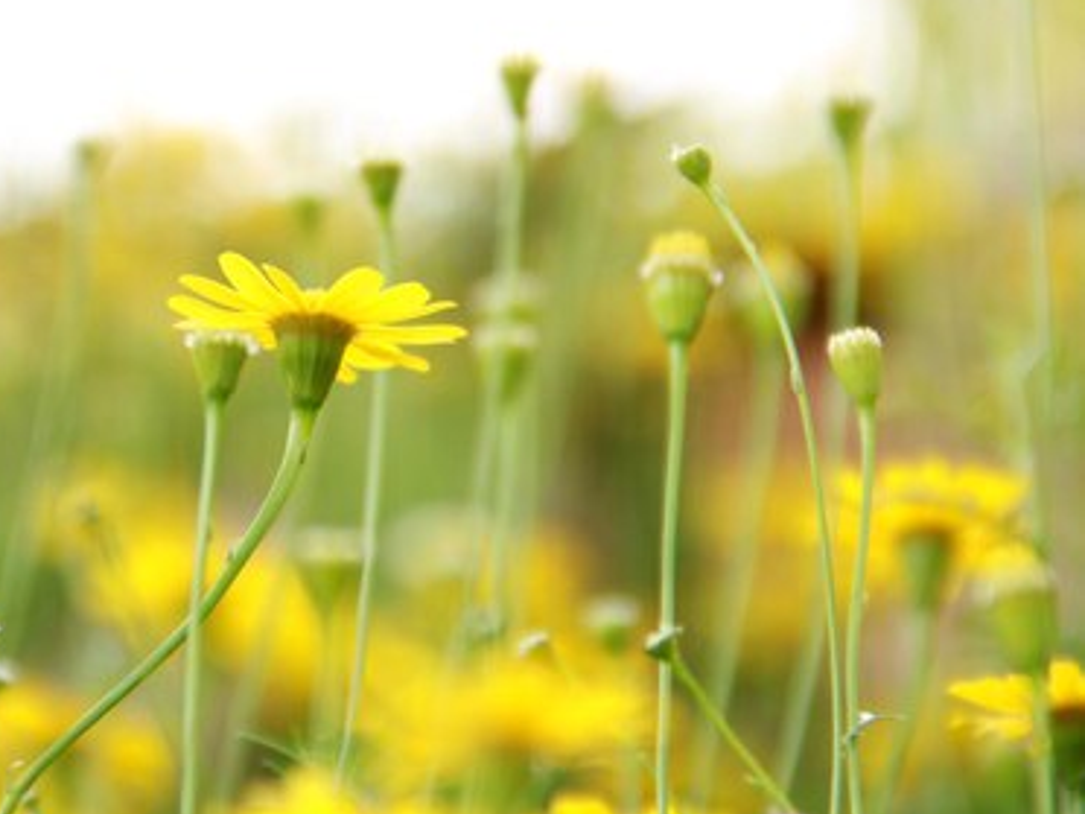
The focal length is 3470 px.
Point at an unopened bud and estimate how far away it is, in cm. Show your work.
Position in the image: (678, 284)
Endpoints: (678, 342), (681, 231)
Size in pixels = √((681 - 678)² + (342 - 231)²) = 111 px
True size ≈ 1.1 cm
Distance from the camera = focal length · true size / size in pixels = 3470 · 1.1 / 111 = 34.4 cm
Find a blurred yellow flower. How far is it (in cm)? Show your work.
Position in the image: (319, 310)
Endpoints: (170, 299), (465, 334)
Size in pixels = √((465 - 170)² + (334 - 299)²) = 297 px
True size ≈ 2.7 cm
Distance from the camera = focal length · true size / size in pixels = 3470 · 2.7 / 297 = 31.5 cm
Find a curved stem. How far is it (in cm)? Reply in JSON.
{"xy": [815, 479], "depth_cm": 30.7}
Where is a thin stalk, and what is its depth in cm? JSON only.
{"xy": [1033, 156], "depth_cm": 38.4}
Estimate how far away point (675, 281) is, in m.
0.340
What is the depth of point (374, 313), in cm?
30.9
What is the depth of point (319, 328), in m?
0.311
